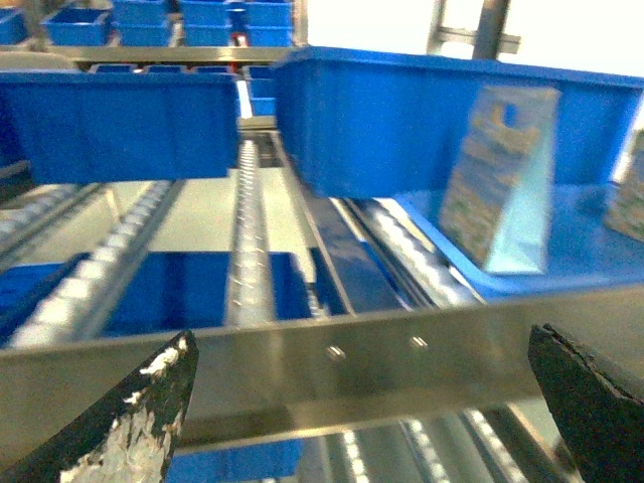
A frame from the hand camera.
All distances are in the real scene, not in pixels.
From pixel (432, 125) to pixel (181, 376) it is 17.6 inches.
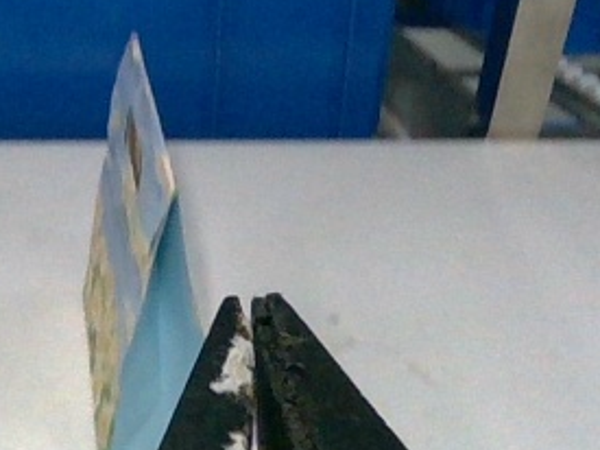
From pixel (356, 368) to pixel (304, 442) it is 15.1 inches.
